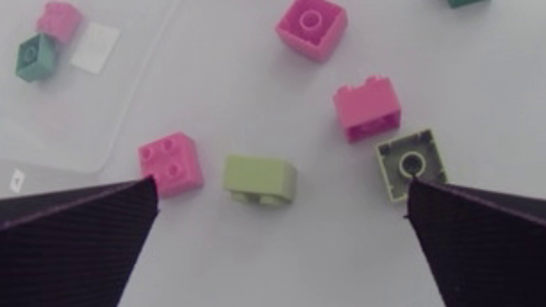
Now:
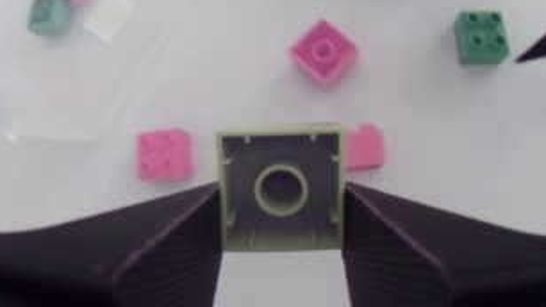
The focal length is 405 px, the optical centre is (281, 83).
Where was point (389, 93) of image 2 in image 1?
[387, 49]
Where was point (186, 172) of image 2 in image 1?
[196, 175]
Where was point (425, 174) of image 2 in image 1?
[445, 119]
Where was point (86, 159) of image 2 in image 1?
hidden
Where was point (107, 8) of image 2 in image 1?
[92, 39]
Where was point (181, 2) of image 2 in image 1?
[162, 16]
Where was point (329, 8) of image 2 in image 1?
out of view
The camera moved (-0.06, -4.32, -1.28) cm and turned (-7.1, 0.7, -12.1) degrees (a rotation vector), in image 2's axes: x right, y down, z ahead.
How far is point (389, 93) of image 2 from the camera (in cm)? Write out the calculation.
In image 1: (387, 49)
Lens distortion: small
With the camera's turn undone = (387, 49) rotated by (7.1, -0.7, 12.1) degrees = (393, 21)
Shift in y = 21 - 93 = -72 px
Pixels from centre = 21 - 83 = -62 px
Depth = (focal length · move down - pixels from centre · move ahead) / shift = (405 · (-4.32) - (-62) · (-1.28)) / (-72) = (-1749.6 - 79.36) / (-72) = -1828.96 / (-72) = 25.4 cm
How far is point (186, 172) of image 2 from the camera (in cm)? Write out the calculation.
In image 1: (196, 175)
Lens distortion: small
With the camera's turn undone = (196, 175) rotated by (7.1, -0.7, 12.1) degrees = (180, 104)
Shift in y = 104 - 172 = -68 px
Pixels from centre = 104 - 83 = 21 px
Depth = (focal length · move down - pixels from centre · move ahead) / shift = (405 · (-4.32) - 21 · (-1.28)) / (-68) = (-1749.6 - (-26.88)) / (-68) = -1722.72 / (-68) = 25.3 cm
